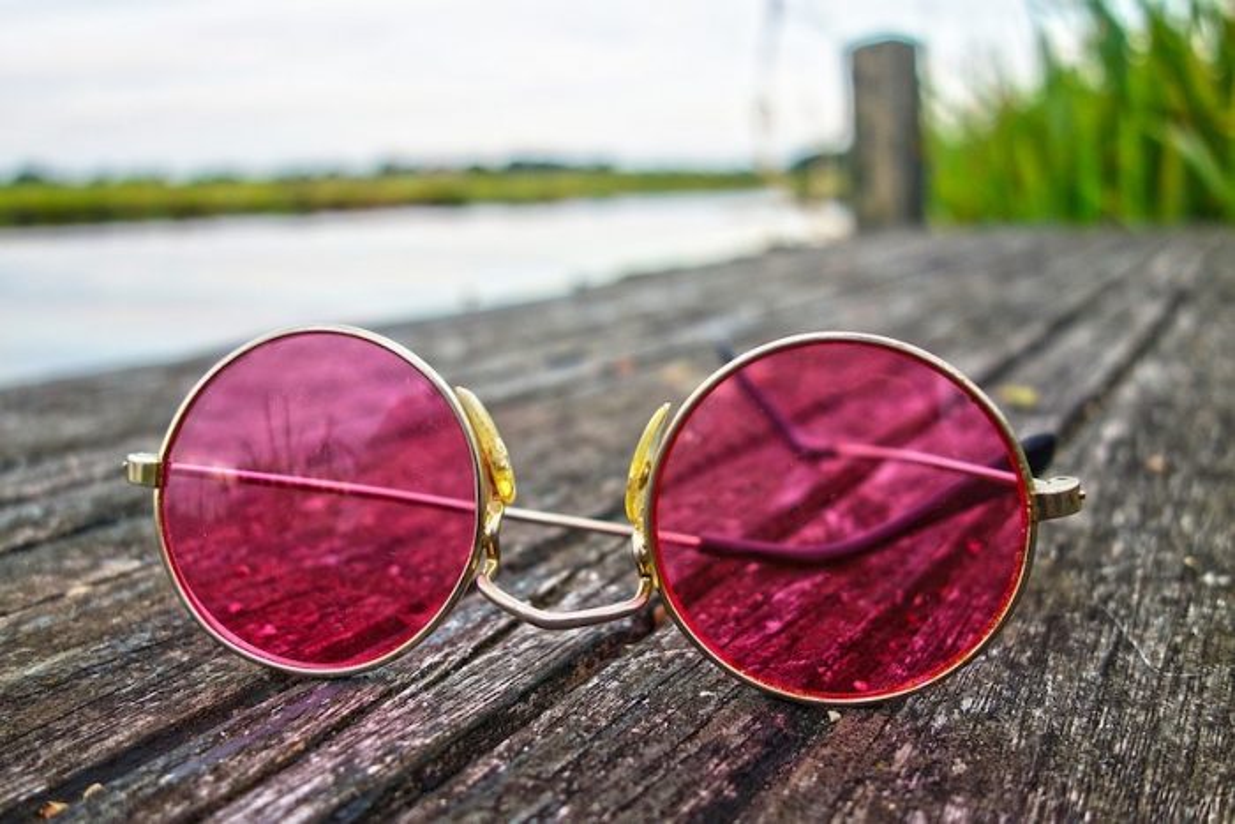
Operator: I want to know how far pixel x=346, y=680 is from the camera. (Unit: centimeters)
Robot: 22.7 cm, roughly.
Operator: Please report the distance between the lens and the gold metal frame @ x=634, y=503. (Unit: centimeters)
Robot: Looks like 22.8 cm.
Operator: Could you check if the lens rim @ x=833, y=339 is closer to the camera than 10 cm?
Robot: No.
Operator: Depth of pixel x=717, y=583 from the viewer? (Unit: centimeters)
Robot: Somewhere near 24.4 cm.
